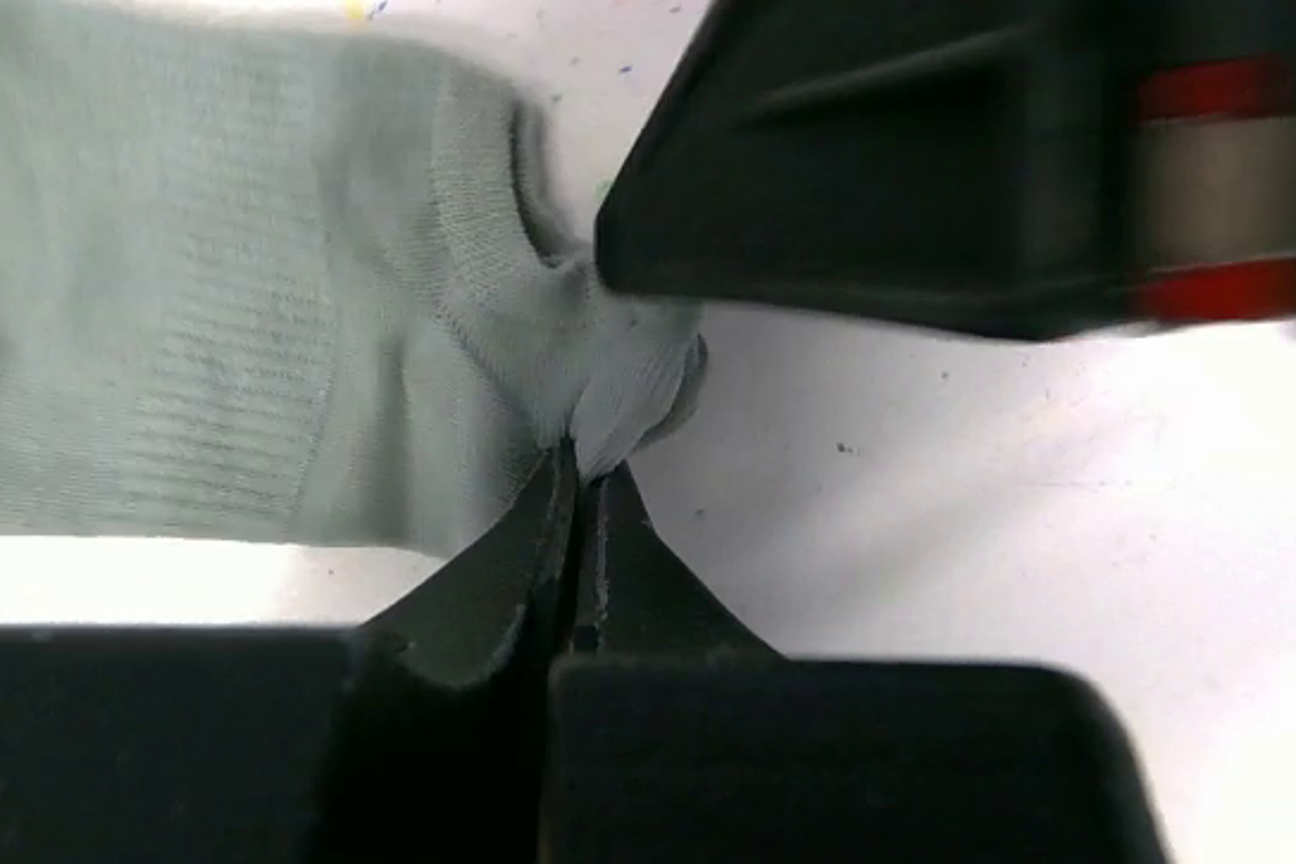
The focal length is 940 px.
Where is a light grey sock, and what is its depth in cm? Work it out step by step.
Location: (227, 279)
Edges: (270, 539), (292, 28)
Apparent span = sqrt((292 - 270)**2 + (539 - 28)**2) = 511 px
True span ~ 8.3 cm
Depth = focal length * true span / apparent span = 940 * 8.3 / 511 = 15.3 cm
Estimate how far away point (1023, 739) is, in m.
0.03
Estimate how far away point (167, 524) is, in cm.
14.9
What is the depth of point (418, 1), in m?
0.15
